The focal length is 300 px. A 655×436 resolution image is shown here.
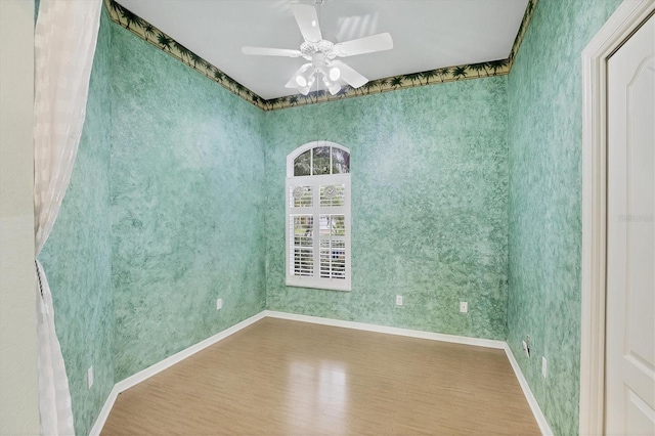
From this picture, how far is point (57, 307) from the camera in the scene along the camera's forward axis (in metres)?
1.53

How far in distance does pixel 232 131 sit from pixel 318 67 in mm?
1767

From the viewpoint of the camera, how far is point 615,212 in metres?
1.29

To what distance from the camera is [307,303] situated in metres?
3.98

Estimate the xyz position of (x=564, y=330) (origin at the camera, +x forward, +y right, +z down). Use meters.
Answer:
(1.65, 1.32, 0.63)

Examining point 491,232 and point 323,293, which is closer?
point 491,232

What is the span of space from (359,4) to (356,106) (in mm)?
1488

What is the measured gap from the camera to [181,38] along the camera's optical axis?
2756mm

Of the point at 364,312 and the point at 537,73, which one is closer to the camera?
the point at 537,73

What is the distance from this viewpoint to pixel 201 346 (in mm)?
3113

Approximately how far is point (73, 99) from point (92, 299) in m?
1.44

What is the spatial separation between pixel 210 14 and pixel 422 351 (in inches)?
145

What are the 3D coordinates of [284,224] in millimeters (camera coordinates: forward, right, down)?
(4113, -606, 93)

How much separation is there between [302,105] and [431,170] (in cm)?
191

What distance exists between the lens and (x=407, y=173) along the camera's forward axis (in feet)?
11.4

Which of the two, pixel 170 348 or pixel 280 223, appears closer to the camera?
pixel 170 348

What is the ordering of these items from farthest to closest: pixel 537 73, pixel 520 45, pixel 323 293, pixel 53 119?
pixel 323 293 > pixel 520 45 > pixel 537 73 > pixel 53 119

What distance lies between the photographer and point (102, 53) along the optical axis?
2096 mm

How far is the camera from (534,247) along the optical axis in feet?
7.22

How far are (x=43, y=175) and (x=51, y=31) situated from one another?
19.2 inches

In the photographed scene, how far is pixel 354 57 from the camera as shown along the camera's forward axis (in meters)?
3.08

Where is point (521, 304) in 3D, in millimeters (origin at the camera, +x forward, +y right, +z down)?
(2539, 1669, 744)

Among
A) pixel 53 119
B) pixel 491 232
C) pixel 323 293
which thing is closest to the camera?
pixel 53 119
